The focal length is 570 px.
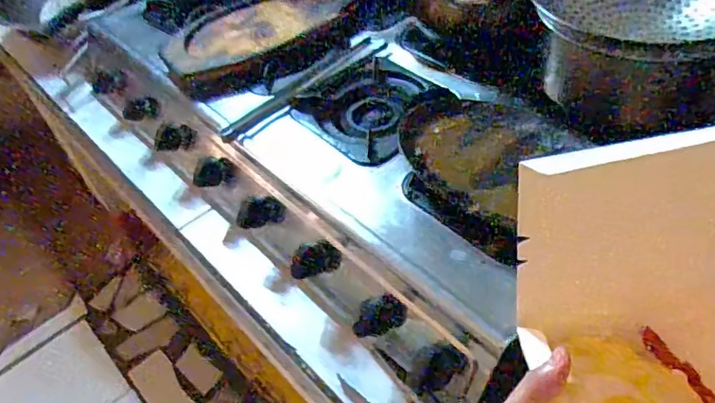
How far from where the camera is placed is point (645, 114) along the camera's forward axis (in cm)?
67.3

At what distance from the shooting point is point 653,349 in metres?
0.413

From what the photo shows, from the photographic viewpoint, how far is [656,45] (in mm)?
660

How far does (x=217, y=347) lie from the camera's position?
4.832 feet

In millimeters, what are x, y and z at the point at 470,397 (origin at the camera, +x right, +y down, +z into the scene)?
(107, 185, 534)

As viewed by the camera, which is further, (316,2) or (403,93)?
(316,2)

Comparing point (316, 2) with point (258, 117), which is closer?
point (258, 117)

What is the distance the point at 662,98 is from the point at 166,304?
1242 millimetres

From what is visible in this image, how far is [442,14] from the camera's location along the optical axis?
0.783 m

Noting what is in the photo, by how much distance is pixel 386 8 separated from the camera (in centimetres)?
87.9

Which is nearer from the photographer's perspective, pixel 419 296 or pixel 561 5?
pixel 419 296

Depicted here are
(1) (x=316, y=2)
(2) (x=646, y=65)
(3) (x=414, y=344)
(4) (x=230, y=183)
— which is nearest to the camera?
(3) (x=414, y=344)

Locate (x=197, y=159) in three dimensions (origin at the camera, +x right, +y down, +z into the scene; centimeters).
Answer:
(-23.0, -6.0, 81.1)

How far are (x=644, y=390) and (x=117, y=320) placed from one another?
1351 millimetres

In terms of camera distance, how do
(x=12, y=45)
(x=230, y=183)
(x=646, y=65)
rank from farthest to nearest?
(x=12, y=45), (x=230, y=183), (x=646, y=65)

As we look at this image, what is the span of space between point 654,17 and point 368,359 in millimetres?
515

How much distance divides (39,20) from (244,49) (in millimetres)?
609

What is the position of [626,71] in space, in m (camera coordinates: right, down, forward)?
(0.320, -0.155, 0.673)

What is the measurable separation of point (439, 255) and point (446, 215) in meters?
0.047

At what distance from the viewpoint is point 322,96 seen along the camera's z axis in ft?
2.628

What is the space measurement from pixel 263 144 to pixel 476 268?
0.327 meters

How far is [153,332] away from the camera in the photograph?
1501mm

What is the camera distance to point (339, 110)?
2.542ft
